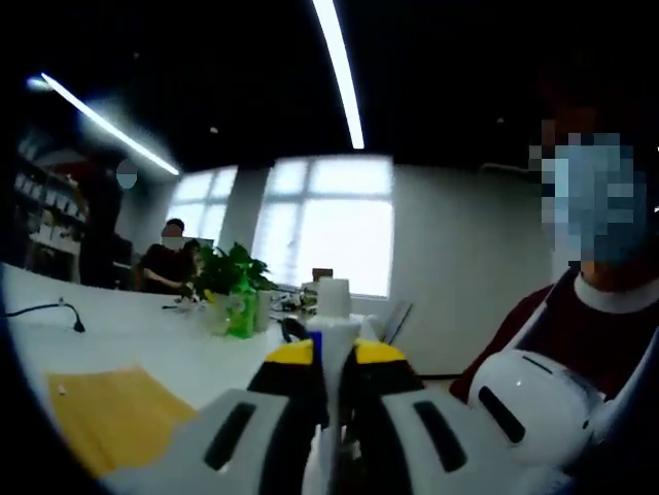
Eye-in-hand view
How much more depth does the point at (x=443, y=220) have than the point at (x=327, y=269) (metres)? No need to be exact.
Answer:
0.7 m
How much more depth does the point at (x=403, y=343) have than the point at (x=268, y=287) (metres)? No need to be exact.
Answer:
1.0 m
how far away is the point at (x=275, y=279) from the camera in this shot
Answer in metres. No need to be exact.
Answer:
2.6 m
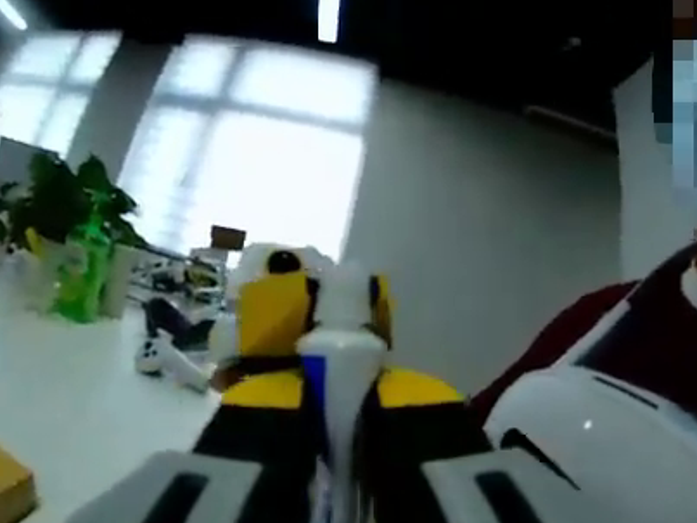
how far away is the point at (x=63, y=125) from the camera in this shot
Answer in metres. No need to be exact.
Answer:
2.3 m
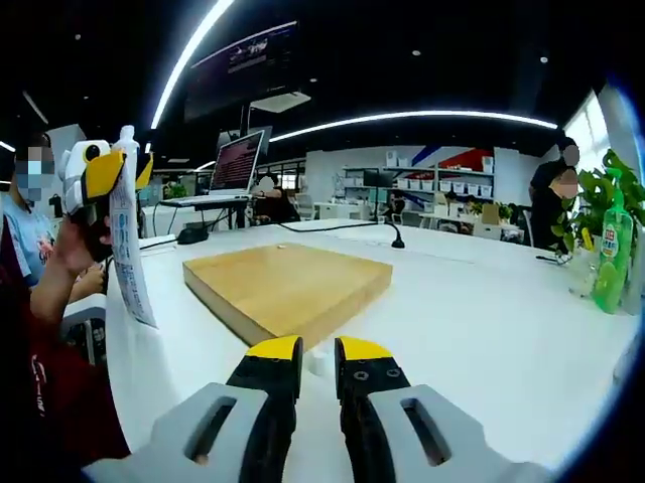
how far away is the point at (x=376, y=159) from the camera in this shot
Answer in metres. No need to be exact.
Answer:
5.1 m
